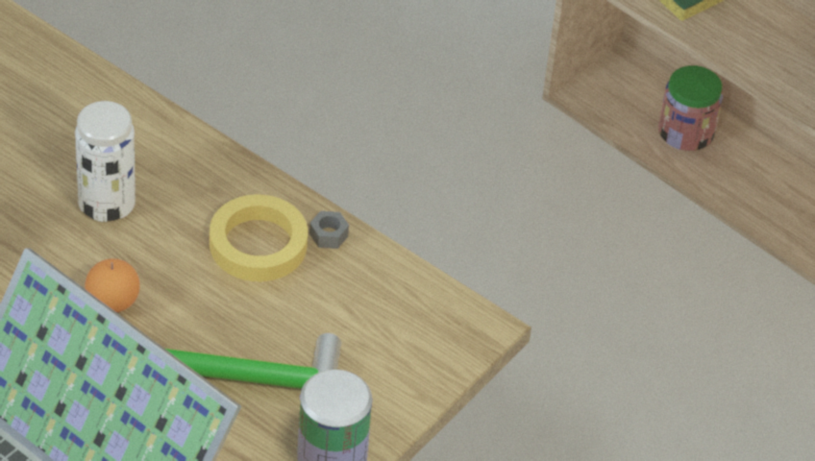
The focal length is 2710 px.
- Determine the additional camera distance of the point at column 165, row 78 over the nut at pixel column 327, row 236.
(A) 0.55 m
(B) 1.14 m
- (B) 1.14 m
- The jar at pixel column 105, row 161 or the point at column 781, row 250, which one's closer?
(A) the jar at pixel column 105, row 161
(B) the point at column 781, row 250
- (A) the jar at pixel column 105, row 161
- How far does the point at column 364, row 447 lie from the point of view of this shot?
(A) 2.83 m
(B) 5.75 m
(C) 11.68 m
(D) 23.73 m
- (A) 2.83 m
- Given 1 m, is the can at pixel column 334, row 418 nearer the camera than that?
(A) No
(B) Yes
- (A) No
